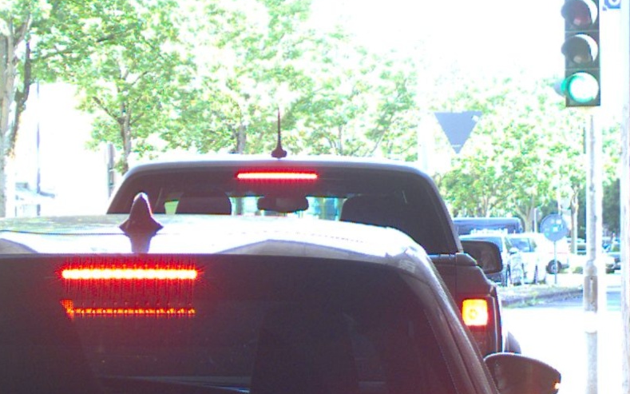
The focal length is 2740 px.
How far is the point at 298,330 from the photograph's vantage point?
5.01 m

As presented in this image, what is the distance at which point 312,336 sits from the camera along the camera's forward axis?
500 centimetres

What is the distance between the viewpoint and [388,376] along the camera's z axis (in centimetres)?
490

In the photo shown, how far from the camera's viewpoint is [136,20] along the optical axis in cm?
6075

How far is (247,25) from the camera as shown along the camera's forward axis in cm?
6687

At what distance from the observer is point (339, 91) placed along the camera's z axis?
78081 mm

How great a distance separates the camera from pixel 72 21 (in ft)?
194

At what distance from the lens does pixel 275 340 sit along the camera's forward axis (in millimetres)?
4988
